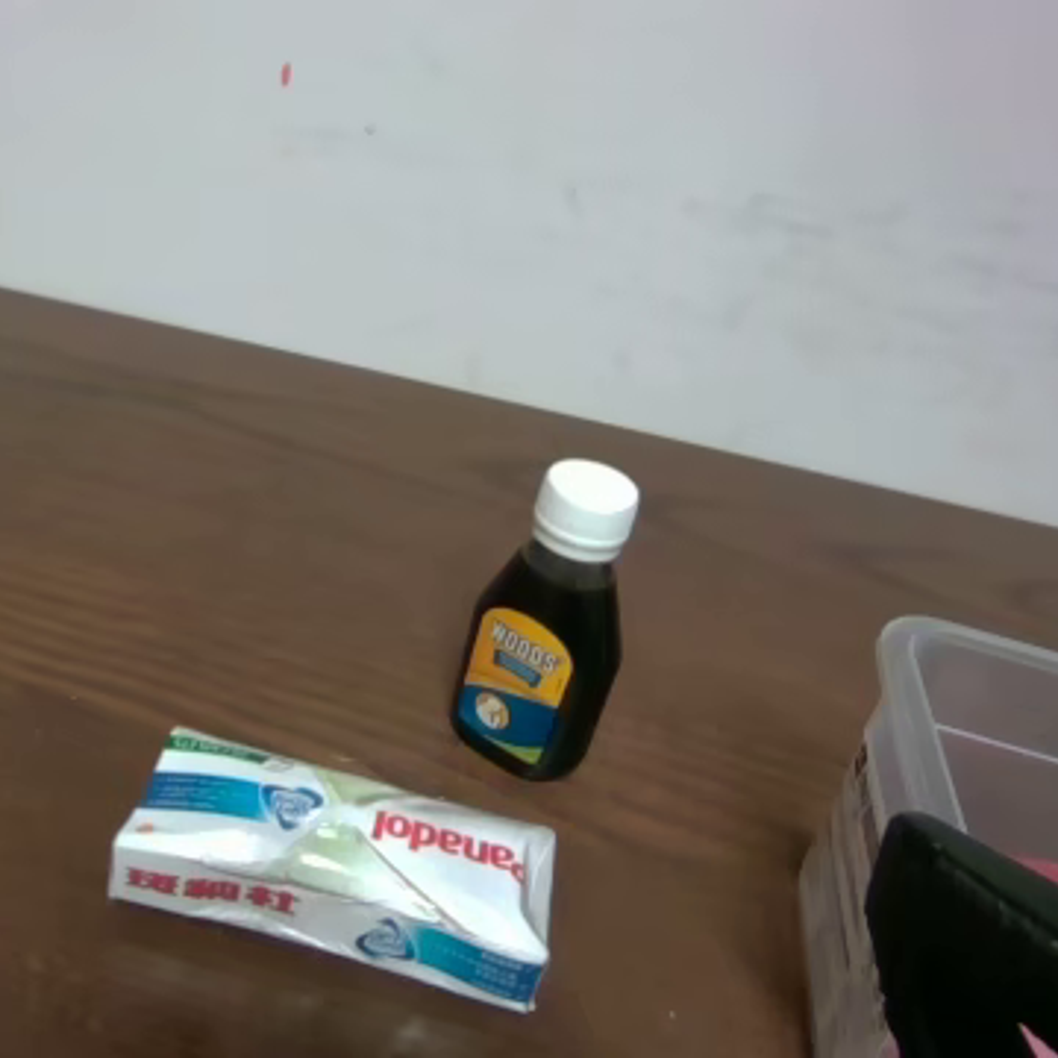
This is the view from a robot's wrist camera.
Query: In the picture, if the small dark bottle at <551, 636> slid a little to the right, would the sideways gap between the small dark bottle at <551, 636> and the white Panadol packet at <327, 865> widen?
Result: yes
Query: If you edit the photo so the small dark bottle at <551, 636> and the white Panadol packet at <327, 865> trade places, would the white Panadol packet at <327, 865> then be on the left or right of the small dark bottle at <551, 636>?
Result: right
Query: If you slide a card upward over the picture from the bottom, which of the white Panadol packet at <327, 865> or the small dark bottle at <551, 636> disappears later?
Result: the small dark bottle
